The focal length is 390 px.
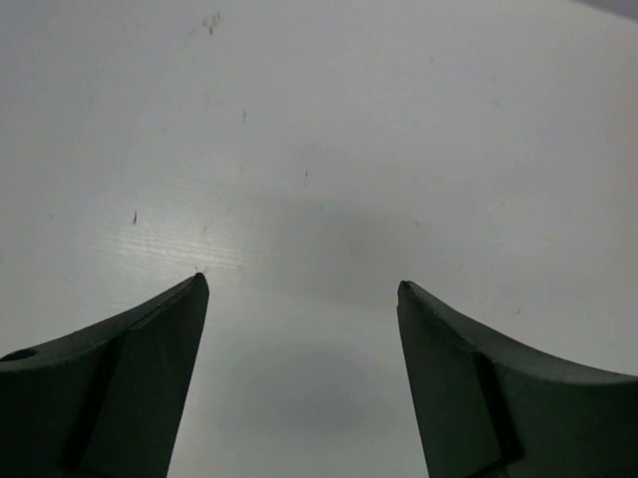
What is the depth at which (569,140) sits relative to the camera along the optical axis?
46.6 cm

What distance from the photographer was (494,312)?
412 mm

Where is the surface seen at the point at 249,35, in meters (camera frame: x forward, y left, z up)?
(0.403, 0.071, 0.215)

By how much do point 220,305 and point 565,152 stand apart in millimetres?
432

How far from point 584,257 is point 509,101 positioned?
0.202 meters

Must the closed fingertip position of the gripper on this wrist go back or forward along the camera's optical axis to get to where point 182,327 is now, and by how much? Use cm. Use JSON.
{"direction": "back", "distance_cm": 2.6}

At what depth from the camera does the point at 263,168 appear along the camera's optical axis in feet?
1.264

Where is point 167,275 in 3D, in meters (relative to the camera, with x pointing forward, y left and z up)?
(0.353, 0.136, -0.031)

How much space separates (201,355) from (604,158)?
514 millimetres

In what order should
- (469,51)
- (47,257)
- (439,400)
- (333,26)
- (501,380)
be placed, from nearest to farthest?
(501,380) < (439,400) < (47,257) < (333,26) < (469,51)

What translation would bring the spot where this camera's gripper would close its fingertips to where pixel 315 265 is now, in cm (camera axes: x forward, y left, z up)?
(23.2, -0.4, -0.6)

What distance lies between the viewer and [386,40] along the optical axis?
435mm

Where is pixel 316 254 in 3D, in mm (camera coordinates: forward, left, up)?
(383, 1, -13)

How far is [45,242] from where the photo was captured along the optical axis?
0.338m

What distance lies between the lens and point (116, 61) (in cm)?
37.2

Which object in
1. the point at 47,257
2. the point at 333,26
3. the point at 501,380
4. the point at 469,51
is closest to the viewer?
the point at 501,380

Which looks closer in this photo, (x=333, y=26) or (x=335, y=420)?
(x=335, y=420)

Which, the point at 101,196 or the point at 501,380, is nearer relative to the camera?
the point at 501,380

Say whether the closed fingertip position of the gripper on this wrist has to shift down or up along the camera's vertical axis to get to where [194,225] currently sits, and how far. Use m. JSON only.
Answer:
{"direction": "up", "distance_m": 0.033}

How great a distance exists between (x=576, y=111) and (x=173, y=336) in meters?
0.543

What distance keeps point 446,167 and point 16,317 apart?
43.2cm

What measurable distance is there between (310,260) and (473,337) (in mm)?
295

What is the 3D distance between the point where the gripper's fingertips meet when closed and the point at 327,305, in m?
0.234

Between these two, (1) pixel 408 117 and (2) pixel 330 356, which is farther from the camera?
(1) pixel 408 117

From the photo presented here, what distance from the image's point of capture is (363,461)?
36.3 cm

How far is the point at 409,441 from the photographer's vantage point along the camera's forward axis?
374 millimetres

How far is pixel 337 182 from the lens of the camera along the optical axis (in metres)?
0.398
